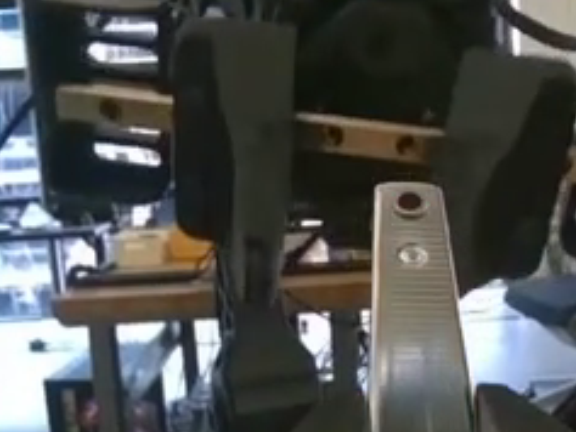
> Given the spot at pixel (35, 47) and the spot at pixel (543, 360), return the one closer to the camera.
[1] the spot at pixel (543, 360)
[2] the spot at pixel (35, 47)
2
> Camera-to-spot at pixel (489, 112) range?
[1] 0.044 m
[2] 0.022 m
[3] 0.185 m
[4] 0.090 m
3
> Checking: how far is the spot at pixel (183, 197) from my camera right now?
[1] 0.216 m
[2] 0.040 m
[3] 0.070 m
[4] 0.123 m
1
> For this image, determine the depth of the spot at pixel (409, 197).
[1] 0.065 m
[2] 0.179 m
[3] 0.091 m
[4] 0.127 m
4
